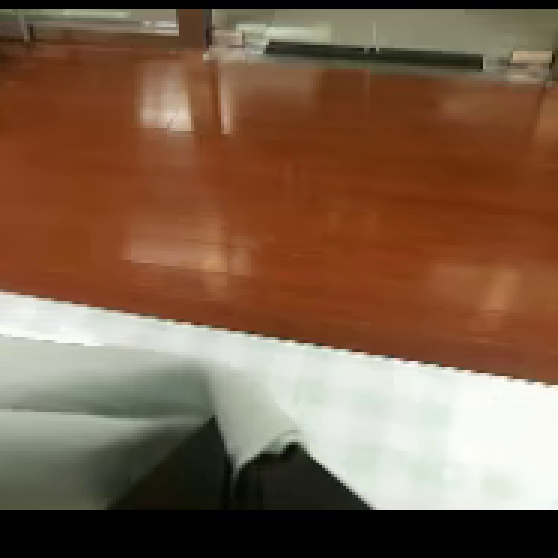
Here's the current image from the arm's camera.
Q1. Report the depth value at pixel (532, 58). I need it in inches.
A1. Roughly 44 inches.

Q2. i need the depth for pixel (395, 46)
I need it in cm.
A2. Estimated at 116 centimetres.

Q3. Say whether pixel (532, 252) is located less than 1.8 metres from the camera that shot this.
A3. yes

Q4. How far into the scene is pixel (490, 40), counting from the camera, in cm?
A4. Roughly 112 centimetres.

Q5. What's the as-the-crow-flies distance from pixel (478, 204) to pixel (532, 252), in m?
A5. Somewhere around 0.10 metres.

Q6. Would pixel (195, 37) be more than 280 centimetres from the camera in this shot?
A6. no

